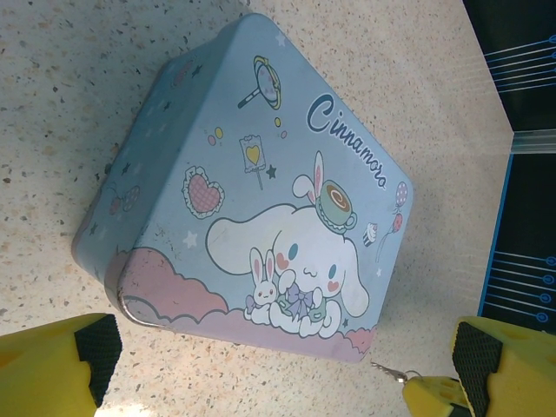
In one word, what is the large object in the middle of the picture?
Tin
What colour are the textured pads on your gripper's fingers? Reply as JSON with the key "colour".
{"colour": "black"}
Check whether point [196, 162] lies at a greater depth than point [519, 24].
No.
What's nearer the camera in this picture, point [187, 29] or the tin at [261, 200]?
tin at [261, 200]
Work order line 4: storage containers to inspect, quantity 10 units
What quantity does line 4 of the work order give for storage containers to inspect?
Line 4 gives a quantity of 10 units.
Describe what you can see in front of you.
A decorated box with a cartoon of a white, long-eared character lies on a pale speckled surface. Yellow gripper fingers with black textured pads show at the lower left and lower right, and a small metal key-like item lies near the right one. Dark panels with thin light lines and blue edging run along the right side.
